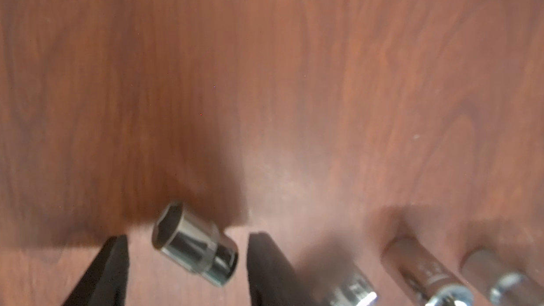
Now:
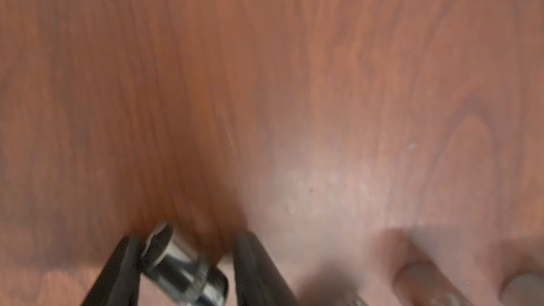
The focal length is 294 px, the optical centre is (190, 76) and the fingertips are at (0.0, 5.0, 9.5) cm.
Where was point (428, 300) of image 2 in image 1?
[414, 267]
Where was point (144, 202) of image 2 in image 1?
[181, 168]
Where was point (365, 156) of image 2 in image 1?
[379, 141]
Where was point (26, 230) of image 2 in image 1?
[58, 190]
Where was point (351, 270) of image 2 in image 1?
[351, 242]
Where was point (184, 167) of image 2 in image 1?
[223, 139]
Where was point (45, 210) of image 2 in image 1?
[81, 170]
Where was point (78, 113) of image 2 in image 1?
[131, 76]
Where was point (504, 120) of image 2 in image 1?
[487, 121]
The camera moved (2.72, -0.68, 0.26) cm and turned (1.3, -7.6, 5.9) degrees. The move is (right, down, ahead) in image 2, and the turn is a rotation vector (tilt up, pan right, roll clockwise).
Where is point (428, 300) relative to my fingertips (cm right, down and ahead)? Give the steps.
Same point in image 1: (414, 267)
Lens distortion: small
With the camera's turn undone = (414, 267) rotated by (-1.3, 7.6, -5.9) degrees = (510, 272)
Disparity in x = 510 - 428 = 82 px
Pixels from centre = 510 - 190 = 320 px
Depth = (focal length × move right - pixels from centre × move ahead) / disparity = (294 × 2.72 - 320 × 0.26) / 82 = (799.68 - 83.2) / 82 = 716.48 / 82 = 8.7 cm
Right of the camera ≈ 7.1 cm
Down from the camera ≈ 6.2 cm
Offset = (right, down, depth) - fingertips = (7.1, 6.2, 8.7) - (0.0, 5.0, 9.5) = (7.1, 1.2, -0.8) cm
Between the fingers? no
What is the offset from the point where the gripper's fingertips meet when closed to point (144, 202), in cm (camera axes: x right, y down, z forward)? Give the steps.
Same point in image 1: (181, 168)
Lens distortion: small
With the camera's turn undone = (181, 168) rotated by (-1.3, 7.6, -5.9) degrees = (230, 174)
Disparity in x = 230 - 144 = 86 px
Pixels from centre = 230 - 190 = 40 px
Depth = (focal length × move right - pixels from centre × move ahead) / disparity = (294 × 2.72 - 40 × 0.26) / 86 = (799.68 - 10.4) / 86 = 789.28 / 86 = 9.2 cm
Right of the camera ≈ -1.4 cm
Down from the camera ≈ 3.7 cm
Offset = (right, down, depth) - fingertips = (-1.4, 3.7, 9.2) - (0.0, 5.0, 9.5) = (-1.4, -1.3, -0.3) cm
Between the fingers? maybe
